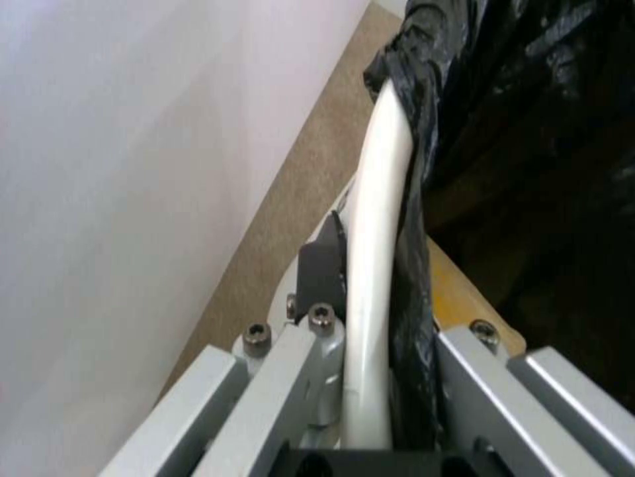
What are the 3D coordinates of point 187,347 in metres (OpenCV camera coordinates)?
(-0.175, 0.110, 0.436)

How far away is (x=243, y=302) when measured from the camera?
1.596 feet

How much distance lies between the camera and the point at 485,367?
0.08 metres

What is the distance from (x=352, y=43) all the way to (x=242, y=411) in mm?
882

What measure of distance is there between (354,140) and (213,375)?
657 mm

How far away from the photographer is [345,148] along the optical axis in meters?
0.68

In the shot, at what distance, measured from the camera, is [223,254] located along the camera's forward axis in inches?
18.68

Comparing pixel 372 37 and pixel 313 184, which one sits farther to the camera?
pixel 372 37

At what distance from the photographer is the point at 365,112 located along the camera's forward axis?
74.8 centimetres

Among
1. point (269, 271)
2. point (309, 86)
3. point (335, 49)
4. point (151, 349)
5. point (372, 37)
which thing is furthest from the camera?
point (372, 37)

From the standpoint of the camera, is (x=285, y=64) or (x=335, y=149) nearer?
(x=285, y=64)

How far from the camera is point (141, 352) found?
0.36 m

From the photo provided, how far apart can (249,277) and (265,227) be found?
78 millimetres

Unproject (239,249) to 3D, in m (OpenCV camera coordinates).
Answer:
(-0.124, 0.014, 0.518)

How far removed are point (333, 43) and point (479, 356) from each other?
673 millimetres

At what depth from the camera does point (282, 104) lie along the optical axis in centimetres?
51.5

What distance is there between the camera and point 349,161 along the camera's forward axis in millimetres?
671

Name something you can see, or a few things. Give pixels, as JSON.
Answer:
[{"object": "black bag", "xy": [523, 132]}]
